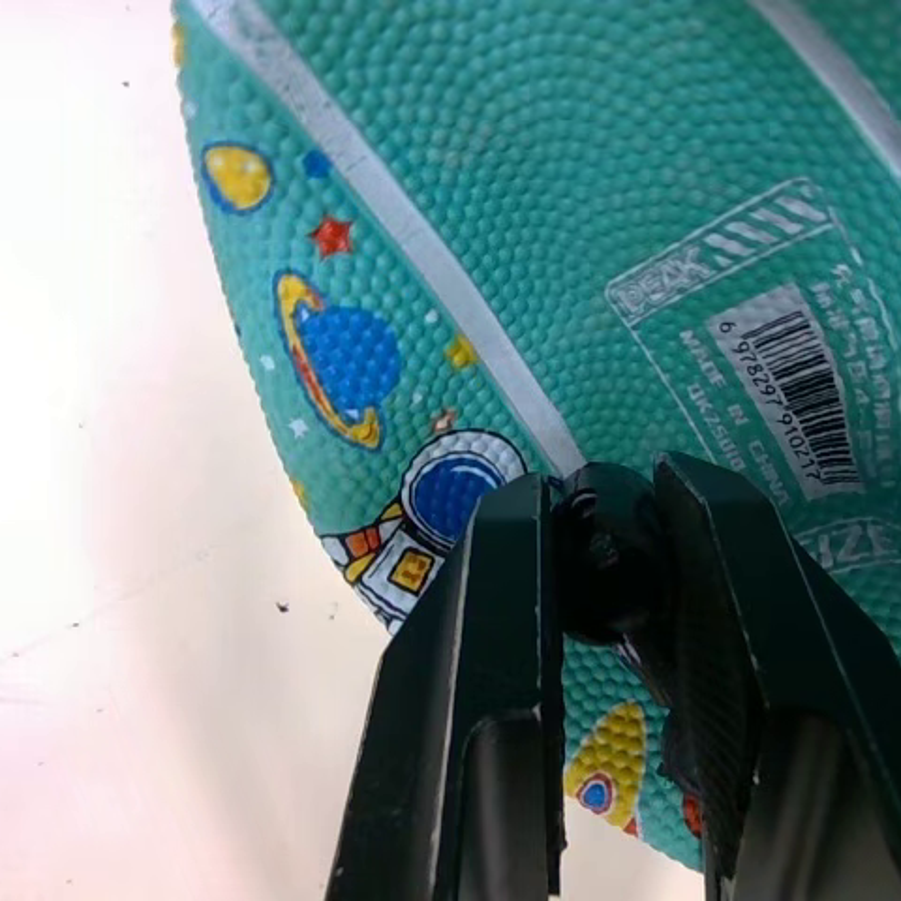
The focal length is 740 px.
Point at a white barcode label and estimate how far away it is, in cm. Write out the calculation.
Location: (774, 338)
Edge pixels: (748, 300), (857, 491)
Span in pixels = sqrt((857 - 748)^2 + (491 - 300)^2) = 220 px
Real span: about 2.9 cm
Depth = focal length * real span / span in pixels = 740 * 2.9 / 220 = 9.8 cm
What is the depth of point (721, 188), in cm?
8.3
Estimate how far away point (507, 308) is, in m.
0.097
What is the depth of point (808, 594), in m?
0.070
